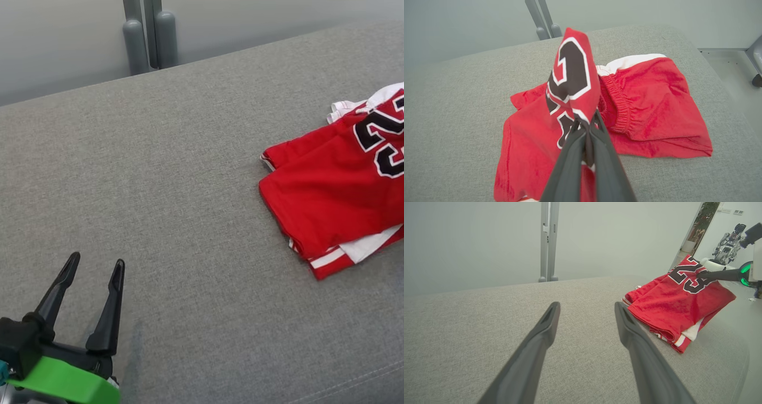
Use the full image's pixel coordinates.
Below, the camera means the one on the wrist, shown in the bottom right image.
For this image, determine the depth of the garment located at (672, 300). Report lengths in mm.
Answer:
About 319 millimeters
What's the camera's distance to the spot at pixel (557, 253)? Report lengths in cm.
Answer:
About 72 centimeters
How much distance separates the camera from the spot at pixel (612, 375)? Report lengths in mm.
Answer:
About 204 millimeters
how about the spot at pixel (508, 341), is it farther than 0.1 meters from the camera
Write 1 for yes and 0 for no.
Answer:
1
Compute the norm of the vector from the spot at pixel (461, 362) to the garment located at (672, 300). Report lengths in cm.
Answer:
About 41 centimeters
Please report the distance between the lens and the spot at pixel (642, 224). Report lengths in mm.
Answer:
About 853 millimeters
